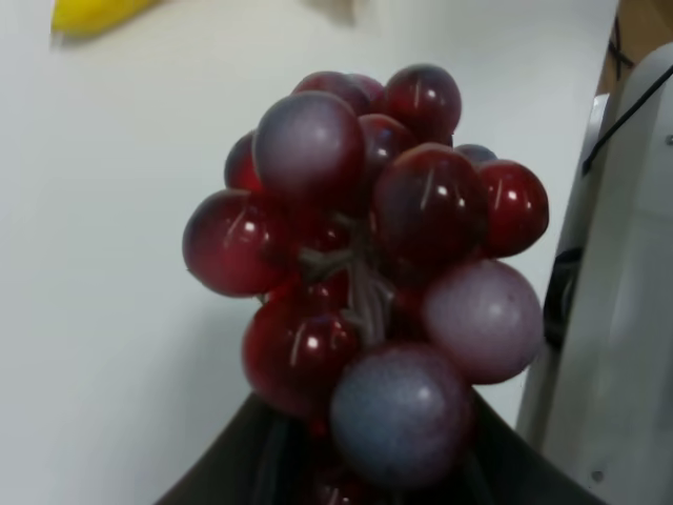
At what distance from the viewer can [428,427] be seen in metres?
0.079

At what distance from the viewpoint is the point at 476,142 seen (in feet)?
1.255

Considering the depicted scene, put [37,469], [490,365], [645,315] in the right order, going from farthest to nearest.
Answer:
[645,315], [37,469], [490,365]

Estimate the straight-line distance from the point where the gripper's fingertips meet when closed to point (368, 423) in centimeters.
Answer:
4.0

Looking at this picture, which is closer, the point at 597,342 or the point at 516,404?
the point at 516,404

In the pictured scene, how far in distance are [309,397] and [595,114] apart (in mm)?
629

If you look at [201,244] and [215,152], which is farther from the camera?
[215,152]

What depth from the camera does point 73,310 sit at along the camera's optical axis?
0.379 metres

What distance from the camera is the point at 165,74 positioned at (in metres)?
0.383

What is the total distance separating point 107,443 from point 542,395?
0.427 m

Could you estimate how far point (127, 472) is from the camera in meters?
0.376

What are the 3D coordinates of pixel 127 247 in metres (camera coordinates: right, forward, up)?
(-0.125, 0.380, 0.004)

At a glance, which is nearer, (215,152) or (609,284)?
(215,152)

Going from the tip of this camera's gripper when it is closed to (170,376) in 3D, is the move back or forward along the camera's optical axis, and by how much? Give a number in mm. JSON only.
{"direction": "forward", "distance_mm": 258}

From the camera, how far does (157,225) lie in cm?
38.0

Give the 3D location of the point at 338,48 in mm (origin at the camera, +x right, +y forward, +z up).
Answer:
(-1, 384, 122)

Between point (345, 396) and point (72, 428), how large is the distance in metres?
0.341

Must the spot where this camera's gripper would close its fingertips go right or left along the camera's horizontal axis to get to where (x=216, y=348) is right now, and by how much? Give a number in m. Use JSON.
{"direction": "left", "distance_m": 0.077}

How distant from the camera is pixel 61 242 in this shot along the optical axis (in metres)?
0.380

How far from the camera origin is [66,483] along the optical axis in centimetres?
37.6

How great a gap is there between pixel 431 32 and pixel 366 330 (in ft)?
1.070

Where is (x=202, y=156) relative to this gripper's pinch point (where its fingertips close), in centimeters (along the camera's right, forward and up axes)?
(-8.5, 26.2, 8.6)

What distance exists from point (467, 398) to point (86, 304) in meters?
0.337

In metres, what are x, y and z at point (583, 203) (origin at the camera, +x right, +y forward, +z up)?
(0.237, 0.631, 0.049)

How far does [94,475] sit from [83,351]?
0.234 ft

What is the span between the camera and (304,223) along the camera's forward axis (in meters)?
0.106

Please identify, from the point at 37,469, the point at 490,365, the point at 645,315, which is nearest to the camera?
the point at 490,365
